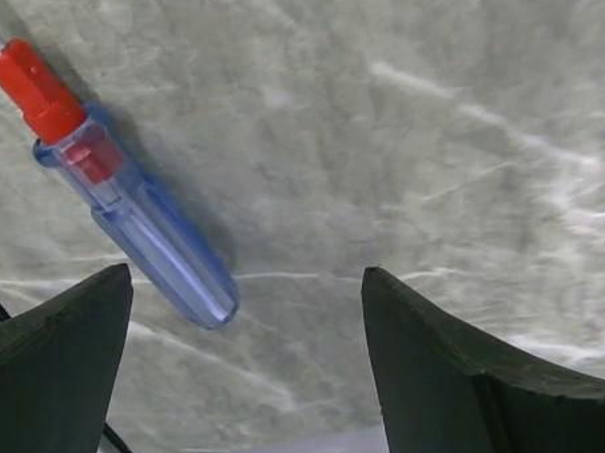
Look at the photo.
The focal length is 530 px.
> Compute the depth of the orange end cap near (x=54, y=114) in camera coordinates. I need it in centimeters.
12.3 cm
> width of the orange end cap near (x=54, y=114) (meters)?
0.011 m
